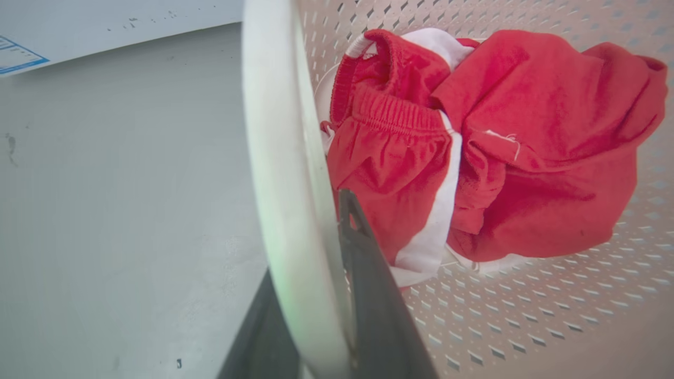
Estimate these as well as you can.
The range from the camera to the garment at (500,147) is 19.2 cm.
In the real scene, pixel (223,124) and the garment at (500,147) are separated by 30.7 cm, point to point.
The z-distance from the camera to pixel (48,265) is 30.3 cm.
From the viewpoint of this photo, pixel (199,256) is 32.8 cm away.
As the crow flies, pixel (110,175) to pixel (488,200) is 41.7 cm.
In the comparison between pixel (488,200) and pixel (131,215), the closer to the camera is pixel (488,200).
